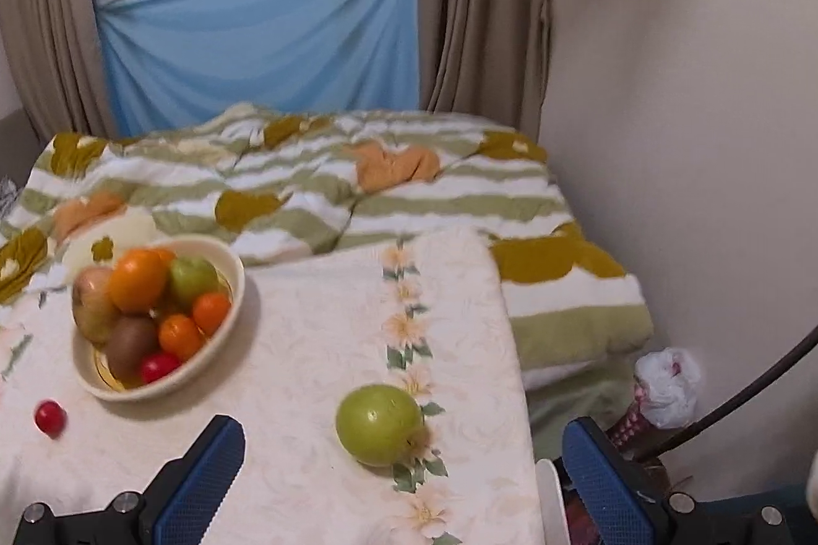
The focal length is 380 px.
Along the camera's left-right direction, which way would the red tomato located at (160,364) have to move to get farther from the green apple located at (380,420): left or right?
left

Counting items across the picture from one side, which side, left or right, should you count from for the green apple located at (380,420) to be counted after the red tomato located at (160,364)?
left

